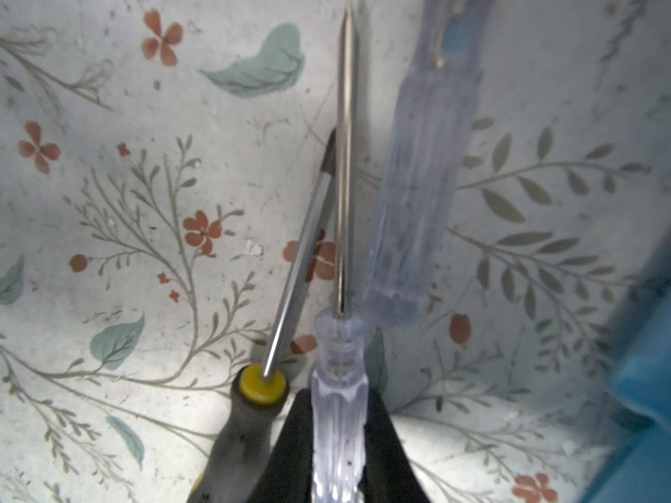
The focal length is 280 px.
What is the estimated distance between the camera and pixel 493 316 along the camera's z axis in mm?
81

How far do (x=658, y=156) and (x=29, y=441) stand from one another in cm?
24.8

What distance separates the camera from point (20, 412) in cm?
12.8

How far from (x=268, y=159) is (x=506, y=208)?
0.066m

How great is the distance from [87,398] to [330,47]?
15.3cm

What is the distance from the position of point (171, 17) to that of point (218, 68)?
0.017 meters

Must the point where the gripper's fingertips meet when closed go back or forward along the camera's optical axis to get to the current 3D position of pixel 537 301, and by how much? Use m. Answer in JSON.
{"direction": "back", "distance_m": 0.017}

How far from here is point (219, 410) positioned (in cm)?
10.8

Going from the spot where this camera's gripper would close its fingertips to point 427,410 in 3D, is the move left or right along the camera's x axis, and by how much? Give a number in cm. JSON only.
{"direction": "right", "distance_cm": 3.0}

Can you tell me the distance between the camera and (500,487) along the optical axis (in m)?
0.097

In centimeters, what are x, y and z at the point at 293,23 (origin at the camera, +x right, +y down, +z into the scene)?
(-1.0, -5.3, 6.9)

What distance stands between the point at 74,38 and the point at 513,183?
125 millimetres

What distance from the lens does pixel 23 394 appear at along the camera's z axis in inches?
4.89

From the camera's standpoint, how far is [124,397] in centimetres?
11.5

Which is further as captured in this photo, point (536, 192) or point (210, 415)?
point (210, 415)

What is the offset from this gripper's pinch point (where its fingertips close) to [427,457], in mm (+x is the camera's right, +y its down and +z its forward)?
(32, 19, 3)

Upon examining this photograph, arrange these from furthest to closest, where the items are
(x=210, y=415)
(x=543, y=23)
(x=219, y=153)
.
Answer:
(x=210, y=415) → (x=219, y=153) → (x=543, y=23)

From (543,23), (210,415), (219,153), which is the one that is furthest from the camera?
(210,415)

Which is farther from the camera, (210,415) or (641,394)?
(210,415)

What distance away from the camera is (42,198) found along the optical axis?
9.5 centimetres

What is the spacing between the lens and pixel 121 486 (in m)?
0.131

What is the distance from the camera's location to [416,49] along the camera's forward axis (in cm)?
6.6

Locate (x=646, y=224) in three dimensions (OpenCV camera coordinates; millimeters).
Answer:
(77, -6, 68)

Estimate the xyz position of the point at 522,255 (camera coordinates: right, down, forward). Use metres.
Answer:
(0.051, 0.001, 0.075)

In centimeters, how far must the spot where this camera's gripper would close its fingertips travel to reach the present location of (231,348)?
4.1

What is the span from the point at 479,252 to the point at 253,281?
0.068 meters
